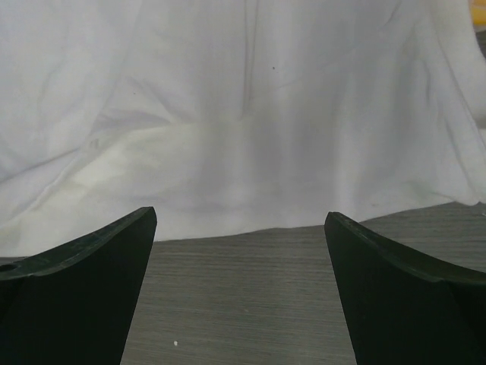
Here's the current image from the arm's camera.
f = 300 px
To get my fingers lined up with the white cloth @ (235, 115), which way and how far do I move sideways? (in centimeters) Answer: 0.3cm left.
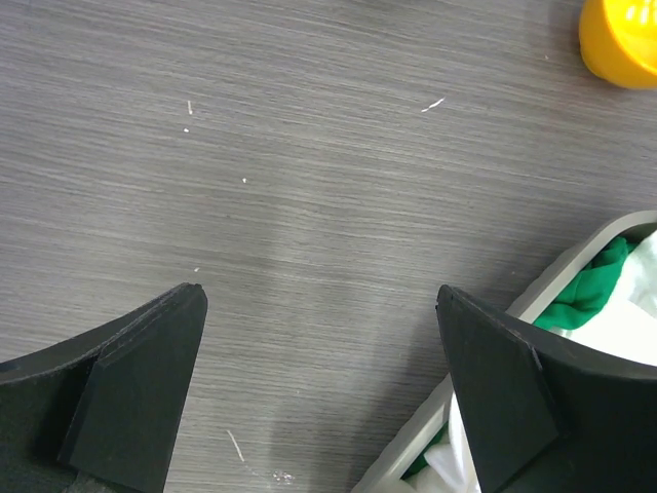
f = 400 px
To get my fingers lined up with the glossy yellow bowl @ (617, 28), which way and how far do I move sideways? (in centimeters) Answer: 20.6cm right.
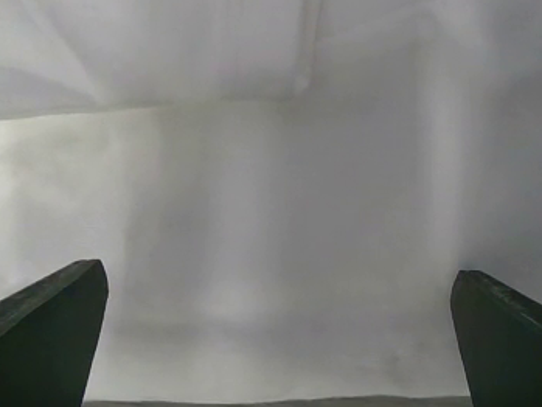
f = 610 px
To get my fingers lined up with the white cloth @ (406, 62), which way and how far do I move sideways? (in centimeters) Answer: 3.1cm right.
